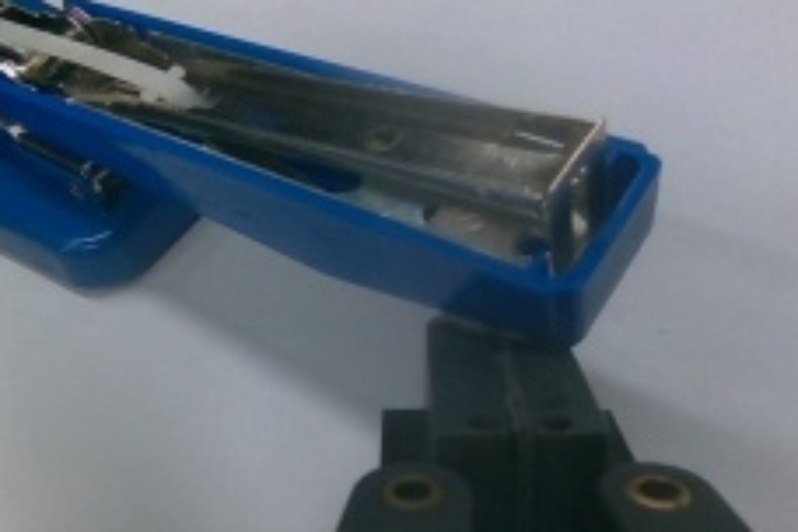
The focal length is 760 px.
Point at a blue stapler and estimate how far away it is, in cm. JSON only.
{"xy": [78, 124], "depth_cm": 12.1}
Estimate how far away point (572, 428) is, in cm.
7.6
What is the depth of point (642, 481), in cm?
7.1
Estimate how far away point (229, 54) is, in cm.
12.2
